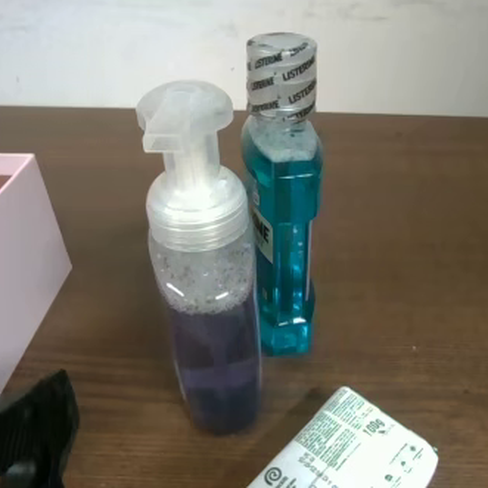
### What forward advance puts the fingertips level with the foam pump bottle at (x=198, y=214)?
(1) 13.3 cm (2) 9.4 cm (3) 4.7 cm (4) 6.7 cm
(2) 9.4 cm

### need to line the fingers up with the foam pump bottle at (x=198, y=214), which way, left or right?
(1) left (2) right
(1) left

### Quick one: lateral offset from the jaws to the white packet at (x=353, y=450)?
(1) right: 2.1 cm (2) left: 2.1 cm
(1) right: 2.1 cm

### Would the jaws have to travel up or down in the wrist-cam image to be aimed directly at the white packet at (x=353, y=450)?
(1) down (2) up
(1) down

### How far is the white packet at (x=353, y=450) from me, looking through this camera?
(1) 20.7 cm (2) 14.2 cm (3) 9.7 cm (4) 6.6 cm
(1) 20.7 cm

